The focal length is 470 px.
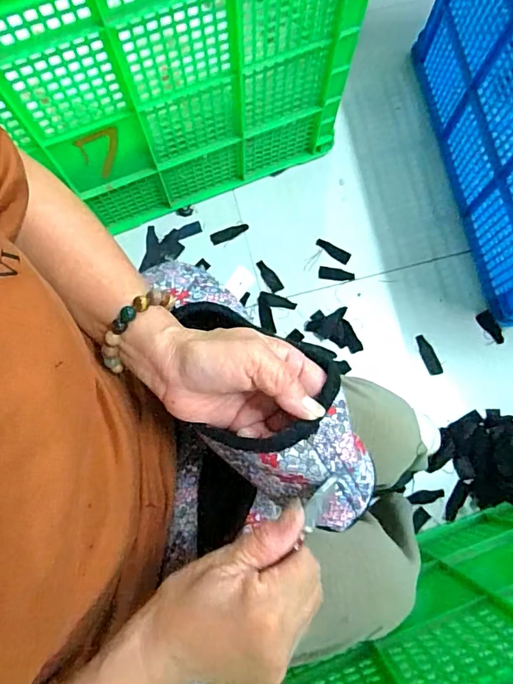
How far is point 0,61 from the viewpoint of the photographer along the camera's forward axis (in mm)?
507

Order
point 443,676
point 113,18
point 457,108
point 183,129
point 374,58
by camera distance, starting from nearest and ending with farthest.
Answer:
point 443,676
point 113,18
point 183,129
point 457,108
point 374,58

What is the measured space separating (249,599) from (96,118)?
631 millimetres

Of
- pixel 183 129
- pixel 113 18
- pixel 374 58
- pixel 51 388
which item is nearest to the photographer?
pixel 51 388

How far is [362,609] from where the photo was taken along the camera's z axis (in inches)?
15.42

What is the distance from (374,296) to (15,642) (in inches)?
32.33

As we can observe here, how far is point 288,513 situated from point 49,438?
0.136 metres

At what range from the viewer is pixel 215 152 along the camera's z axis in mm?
818

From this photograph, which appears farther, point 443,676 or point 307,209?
point 307,209

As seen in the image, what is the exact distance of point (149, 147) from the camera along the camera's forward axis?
736 mm

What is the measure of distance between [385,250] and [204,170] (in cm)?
38.7

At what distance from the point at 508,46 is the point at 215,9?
1.586ft

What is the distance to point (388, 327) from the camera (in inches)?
36.01

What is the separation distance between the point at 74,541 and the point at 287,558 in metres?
0.117

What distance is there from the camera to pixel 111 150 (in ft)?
2.354

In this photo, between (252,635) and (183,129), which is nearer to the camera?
(252,635)

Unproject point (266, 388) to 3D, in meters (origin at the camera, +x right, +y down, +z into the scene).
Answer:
(0.005, 0.027, 0.272)

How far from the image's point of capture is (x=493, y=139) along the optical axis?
808mm

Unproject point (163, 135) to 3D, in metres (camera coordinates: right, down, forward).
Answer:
(-0.147, -0.326, 0.727)

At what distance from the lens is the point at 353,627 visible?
0.388m

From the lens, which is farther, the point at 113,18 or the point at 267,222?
the point at 267,222

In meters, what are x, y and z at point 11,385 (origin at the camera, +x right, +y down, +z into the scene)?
(-0.111, 0.020, 0.212)

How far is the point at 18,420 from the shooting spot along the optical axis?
0.705 ft
